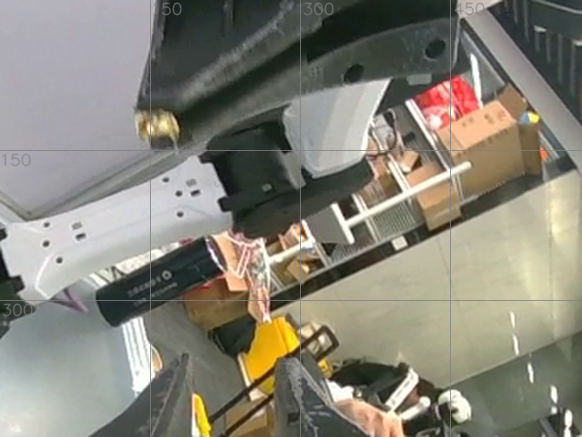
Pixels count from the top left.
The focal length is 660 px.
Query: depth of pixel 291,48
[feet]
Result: About 0.7 feet
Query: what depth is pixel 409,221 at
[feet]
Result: About 15.6 feet
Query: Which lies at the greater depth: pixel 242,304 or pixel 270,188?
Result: Pixel 242,304
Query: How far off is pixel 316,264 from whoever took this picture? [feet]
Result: About 16.2 feet
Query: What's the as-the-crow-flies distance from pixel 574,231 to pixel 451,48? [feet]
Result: About 16.1 feet
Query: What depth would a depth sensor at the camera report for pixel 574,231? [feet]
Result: About 15.7 feet
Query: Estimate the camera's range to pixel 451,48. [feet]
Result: About 0.8 feet
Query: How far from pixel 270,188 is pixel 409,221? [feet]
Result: About 14.0 feet
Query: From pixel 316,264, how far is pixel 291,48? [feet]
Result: About 15.5 feet
